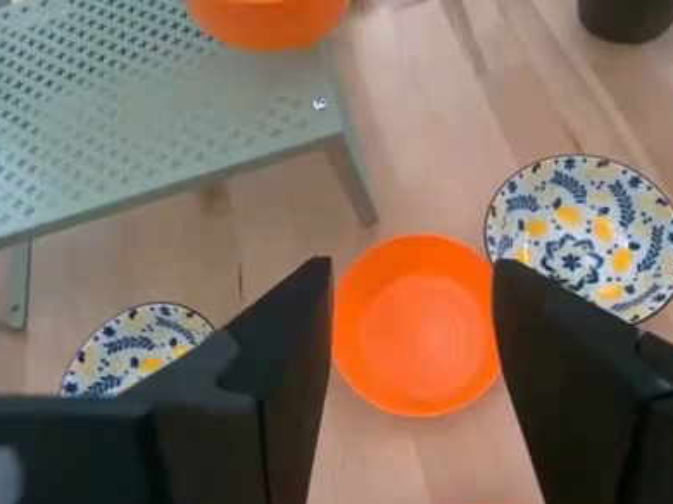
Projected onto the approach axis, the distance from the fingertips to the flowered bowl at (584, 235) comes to 277 millimeters.
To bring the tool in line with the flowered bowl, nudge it right.
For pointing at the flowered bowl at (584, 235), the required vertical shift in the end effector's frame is down.
